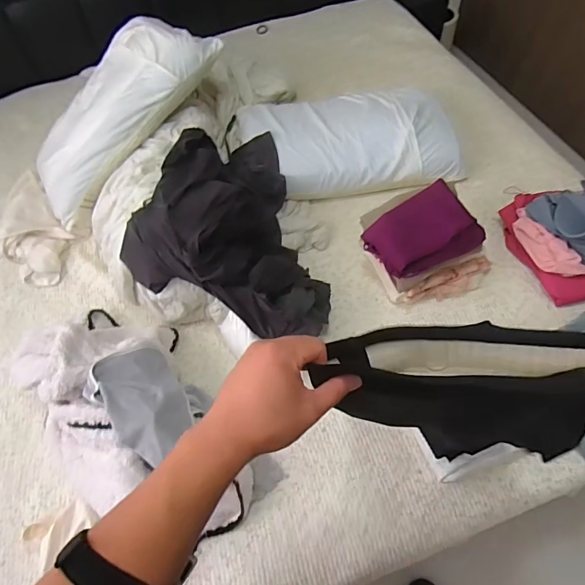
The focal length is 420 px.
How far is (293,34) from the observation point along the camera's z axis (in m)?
1.80

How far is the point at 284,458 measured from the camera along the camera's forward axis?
906 millimetres

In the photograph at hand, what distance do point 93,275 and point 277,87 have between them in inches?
35.06

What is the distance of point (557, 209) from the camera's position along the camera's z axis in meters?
1.06

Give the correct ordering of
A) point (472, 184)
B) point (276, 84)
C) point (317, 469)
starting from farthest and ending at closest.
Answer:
1. point (276, 84)
2. point (472, 184)
3. point (317, 469)

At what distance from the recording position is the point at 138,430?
2.539 ft

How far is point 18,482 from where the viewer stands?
90.9cm

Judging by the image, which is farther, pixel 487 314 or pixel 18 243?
pixel 18 243

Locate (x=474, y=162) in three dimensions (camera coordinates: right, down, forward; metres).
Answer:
(0.591, -0.423, 1.364)

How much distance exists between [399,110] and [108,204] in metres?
0.90

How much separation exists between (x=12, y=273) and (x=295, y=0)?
1627mm

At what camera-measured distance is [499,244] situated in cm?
115.8

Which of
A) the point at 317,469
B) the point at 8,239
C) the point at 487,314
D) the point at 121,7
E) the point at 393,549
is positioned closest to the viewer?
the point at 393,549

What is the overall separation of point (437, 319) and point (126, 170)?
929 mm

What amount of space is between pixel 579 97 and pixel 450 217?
1533 millimetres

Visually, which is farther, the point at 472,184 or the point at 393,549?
the point at 472,184

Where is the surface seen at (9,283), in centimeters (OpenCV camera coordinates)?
(-80.4, -2.6, 119.4)

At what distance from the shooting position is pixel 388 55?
1.64m

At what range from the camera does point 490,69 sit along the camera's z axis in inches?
92.35

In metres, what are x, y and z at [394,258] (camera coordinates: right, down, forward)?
(0.230, -0.076, 0.951)

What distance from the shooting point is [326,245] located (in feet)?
3.95

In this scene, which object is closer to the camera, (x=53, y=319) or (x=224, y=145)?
(x=53, y=319)

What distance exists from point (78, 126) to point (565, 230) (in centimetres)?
138.0
